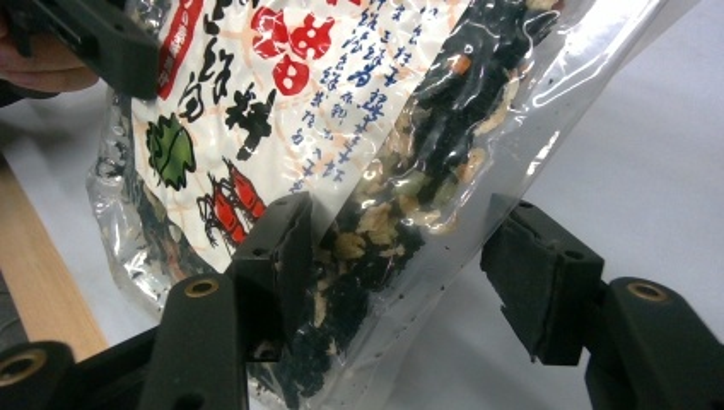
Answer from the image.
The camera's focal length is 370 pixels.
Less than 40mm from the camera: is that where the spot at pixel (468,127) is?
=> no
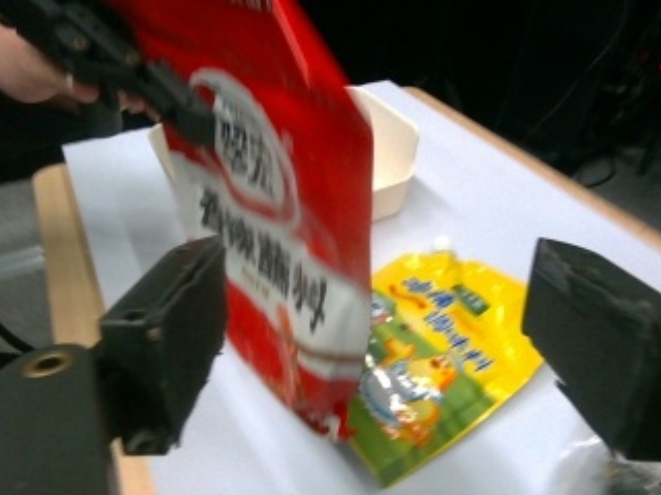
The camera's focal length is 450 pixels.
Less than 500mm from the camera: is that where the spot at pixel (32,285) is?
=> no
